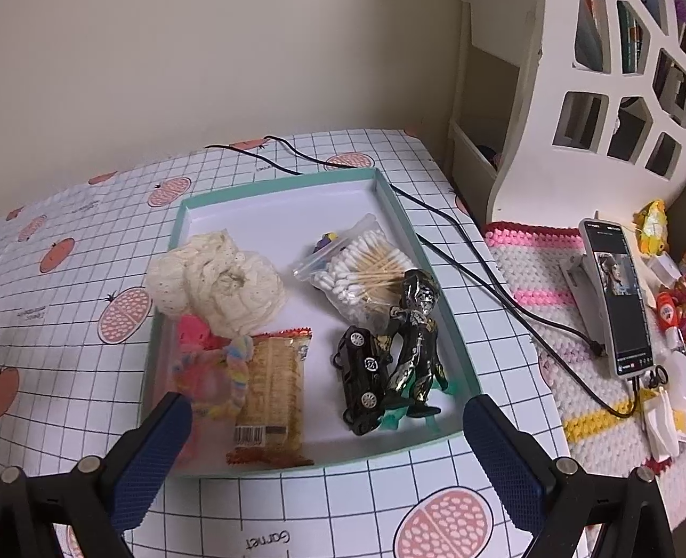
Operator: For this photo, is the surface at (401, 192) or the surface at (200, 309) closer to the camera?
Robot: surface at (200, 309)
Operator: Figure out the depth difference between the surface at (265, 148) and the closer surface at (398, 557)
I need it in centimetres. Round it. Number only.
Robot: 33
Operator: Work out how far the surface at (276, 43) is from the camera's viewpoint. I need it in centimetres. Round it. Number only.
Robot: 41
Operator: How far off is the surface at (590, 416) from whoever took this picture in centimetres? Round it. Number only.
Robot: 20
